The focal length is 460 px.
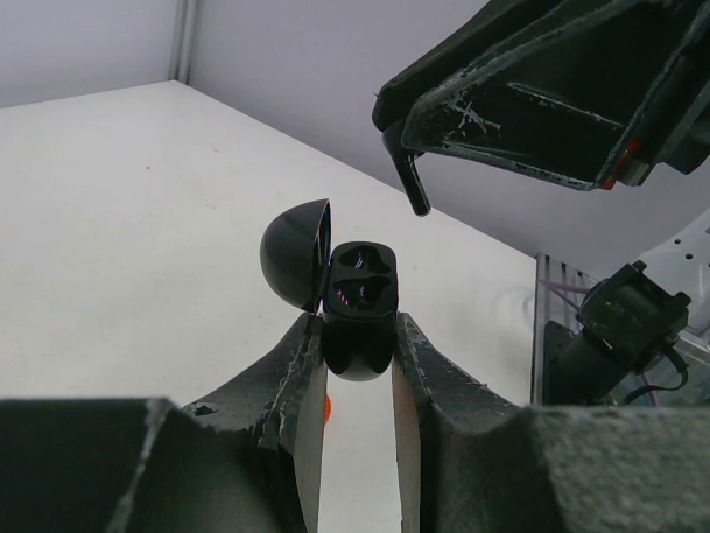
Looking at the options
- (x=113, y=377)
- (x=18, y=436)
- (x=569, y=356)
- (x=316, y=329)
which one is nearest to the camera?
(x=18, y=436)

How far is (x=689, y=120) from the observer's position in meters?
0.157

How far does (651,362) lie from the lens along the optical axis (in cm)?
42.6

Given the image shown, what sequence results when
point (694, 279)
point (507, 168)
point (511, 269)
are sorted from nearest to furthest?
point (507, 168) → point (694, 279) → point (511, 269)

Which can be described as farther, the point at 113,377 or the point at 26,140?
the point at 26,140

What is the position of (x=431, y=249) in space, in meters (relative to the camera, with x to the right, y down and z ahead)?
(0.109, -0.025, 0.646)

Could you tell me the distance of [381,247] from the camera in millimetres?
143

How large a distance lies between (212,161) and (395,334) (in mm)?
569

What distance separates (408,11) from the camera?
2.232ft

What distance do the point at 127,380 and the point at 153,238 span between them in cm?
17.8

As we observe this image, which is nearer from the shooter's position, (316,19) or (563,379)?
(563,379)

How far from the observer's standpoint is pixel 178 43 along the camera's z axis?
811mm

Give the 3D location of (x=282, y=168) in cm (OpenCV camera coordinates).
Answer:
(-10.8, -14.6, 68.3)

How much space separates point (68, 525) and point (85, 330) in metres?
0.377

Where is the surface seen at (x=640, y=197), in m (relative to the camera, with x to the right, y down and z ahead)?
(0.436, -0.105, 0.687)

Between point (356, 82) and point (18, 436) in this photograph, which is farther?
point (356, 82)

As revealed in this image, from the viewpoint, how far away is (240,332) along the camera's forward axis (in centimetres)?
40.4

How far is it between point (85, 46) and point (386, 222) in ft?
1.627

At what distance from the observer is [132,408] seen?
0.034m

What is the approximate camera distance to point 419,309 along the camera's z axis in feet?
1.715

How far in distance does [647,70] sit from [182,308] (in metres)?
0.371

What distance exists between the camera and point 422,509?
6.9cm

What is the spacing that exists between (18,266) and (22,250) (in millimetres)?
22
